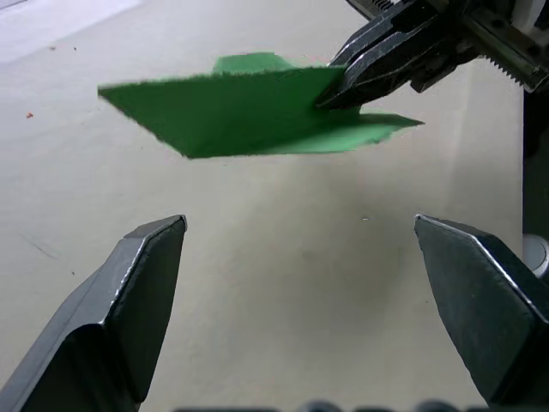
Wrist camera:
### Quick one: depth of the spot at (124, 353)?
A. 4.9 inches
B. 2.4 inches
B. 2.4 inches

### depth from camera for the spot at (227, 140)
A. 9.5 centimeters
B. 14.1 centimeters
B. 14.1 centimeters

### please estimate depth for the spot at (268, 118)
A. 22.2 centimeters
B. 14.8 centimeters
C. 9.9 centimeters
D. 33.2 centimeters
B. 14.8 centimeters

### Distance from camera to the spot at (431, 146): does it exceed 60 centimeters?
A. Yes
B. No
B. No

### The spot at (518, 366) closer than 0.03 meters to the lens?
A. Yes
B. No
B. No

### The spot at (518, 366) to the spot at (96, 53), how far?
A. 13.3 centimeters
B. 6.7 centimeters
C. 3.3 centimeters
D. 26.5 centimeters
D. 26.5 centimeters

